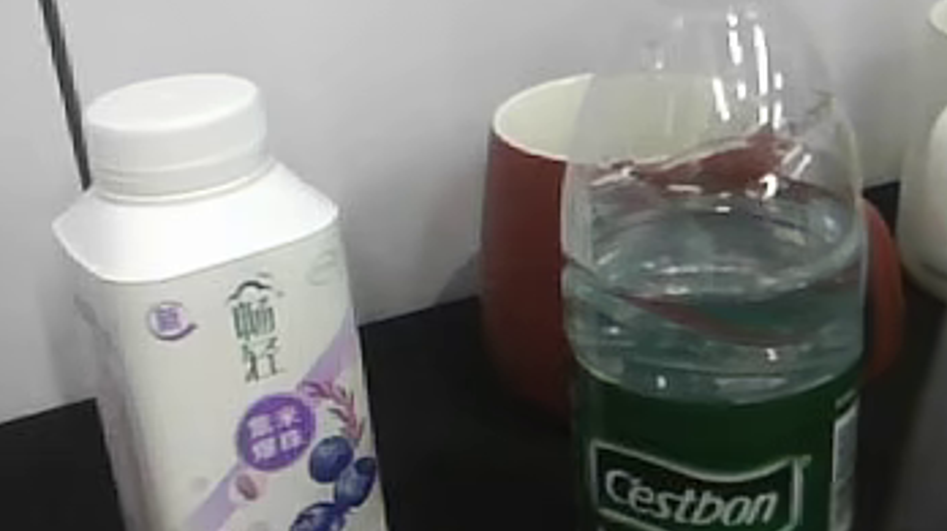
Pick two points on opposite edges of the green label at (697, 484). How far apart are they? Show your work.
Real span ≈ 5.3 cm
Opposite edges: (581, 487), (851, 481)
Span in pixels = √((851 - 581)² + (487 - 481)²) = 270 px
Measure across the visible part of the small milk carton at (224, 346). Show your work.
Real span ≈ 5.9 cm
Opposite edges: (98, 377), (353, 316)
Span in pixels = √((353 - 98)² + (377 - 316)²) = 262 px
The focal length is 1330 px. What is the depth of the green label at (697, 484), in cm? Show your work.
Distance from the camera = focal length × real span / span in pixels = 1330 × 5.3 / 270 = 26.1 cm
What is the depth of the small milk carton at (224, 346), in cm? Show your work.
Distance from the camera = focal length × real span / span in pixels = 1330 × 5.9 / 262 = 30.0 cm
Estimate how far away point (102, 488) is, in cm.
37.2
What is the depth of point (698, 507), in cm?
25.6
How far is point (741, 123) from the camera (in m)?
0.235
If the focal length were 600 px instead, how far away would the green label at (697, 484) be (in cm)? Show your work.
Distance from the camera = focal length × real span / span in pixels = 600 × 5.3 / 270 = 11.8 cm
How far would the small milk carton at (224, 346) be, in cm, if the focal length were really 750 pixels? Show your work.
Distance from the camera = focal length × real span / span in pixels = 750 × 5.9 / 262 = 16.9 cm
